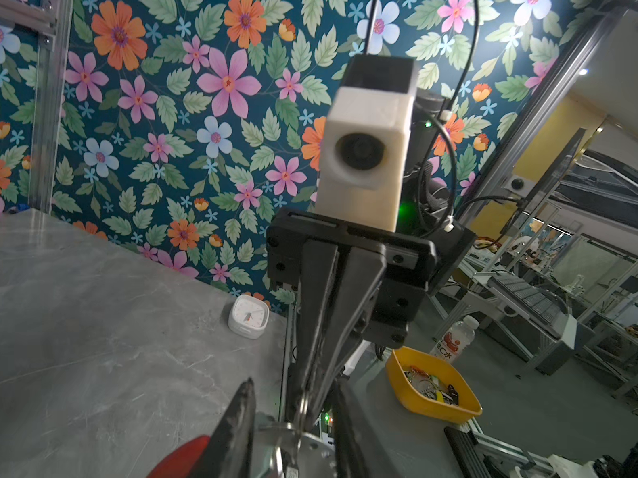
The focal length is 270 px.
Given the spot at (x=29, y=109) and the spot at (x=442, y=349), return the one closer to the camera.
the spot at (x=29, y=109)
What depth does the camera see the spot at (x=314, y=40) at? Round it.
about 59 cm
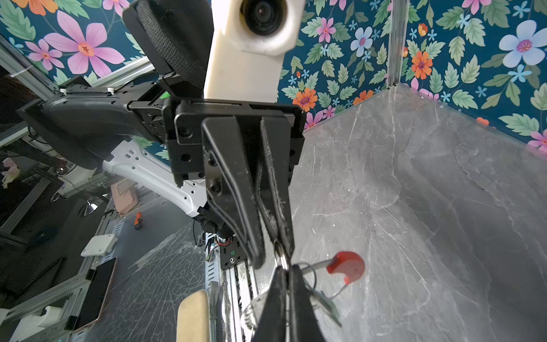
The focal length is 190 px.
Given the spot at (x=374, y=229) and the spot at (x=289, y=91), return the one closer to the camera.
the spot at (x=374, y=229)
What depth does the camera see the spot at (x=408, y=193) at? Round it.
about 47 cm
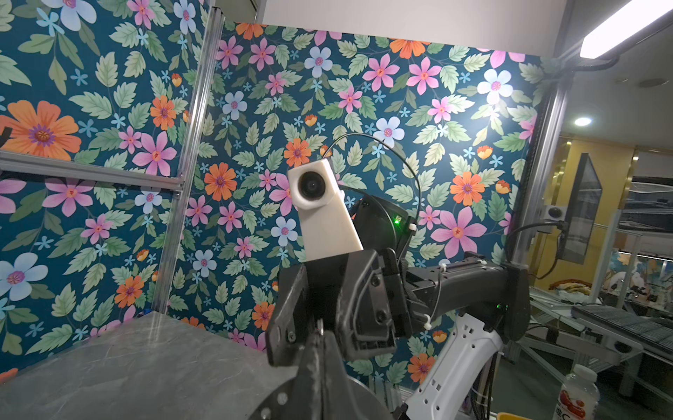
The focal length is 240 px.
Given the spot at (x=205, y=362) and the spot at (x=511, y=323), return the one closer to the camera.
the spot at (x=511, y=323)
What depth does the camera see the spot at (x=394, y=170) at? Round it.
about 70 cm
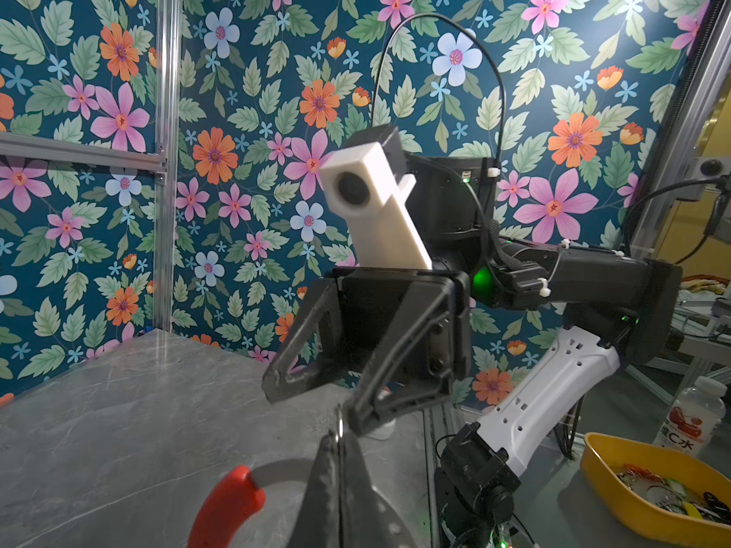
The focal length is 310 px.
Given the spot at (x=376, y=218) and the spot at (x=529, y=208), return the one closer to the camera.
the spot at (x=376, y=218)
What depth does the camera see the spot at (x=372, y=54) at? Round it.
about 62 cm
